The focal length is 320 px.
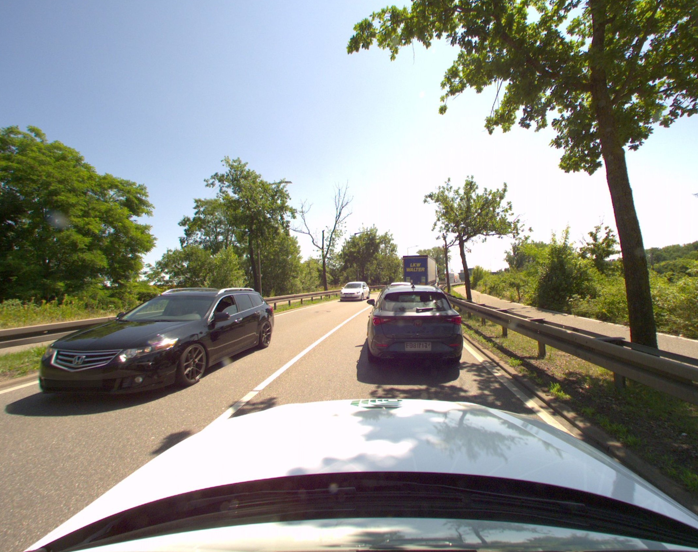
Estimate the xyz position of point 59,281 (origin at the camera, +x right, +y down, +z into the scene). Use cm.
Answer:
(-1525, 32, 1814)

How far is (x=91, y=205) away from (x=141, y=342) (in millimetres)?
20358

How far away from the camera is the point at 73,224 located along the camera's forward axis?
19.5 meters

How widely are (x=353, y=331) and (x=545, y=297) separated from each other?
8.66 metres

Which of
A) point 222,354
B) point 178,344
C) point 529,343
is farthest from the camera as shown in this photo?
point 529,343

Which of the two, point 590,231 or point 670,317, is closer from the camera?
point 670,317

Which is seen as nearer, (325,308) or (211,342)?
(211,342)

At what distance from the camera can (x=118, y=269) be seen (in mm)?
21062

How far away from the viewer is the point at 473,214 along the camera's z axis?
45.5 feet

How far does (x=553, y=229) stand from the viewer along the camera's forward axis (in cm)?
1286

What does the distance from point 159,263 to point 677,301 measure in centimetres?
3461

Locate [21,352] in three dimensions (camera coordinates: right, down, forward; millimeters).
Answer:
(-6590, 1528, 6978)

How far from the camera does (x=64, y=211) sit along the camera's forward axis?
61.7 ft

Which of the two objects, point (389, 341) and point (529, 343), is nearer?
point (389, 341)

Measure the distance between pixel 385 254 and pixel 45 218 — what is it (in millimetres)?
48454

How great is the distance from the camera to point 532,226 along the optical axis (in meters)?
14.1

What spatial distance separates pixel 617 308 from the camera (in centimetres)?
882

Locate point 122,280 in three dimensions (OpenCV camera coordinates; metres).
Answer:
(-14.77, 0.33, 22.19)

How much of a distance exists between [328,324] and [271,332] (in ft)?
12.5

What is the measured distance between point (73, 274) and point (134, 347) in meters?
19.7

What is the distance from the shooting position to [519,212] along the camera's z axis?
1429cm

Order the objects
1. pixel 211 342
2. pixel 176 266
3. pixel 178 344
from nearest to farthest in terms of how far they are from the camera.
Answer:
1. pixel 178 344
2. pixel 211 342
3. pixel 176 266

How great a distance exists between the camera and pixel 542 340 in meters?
4.74
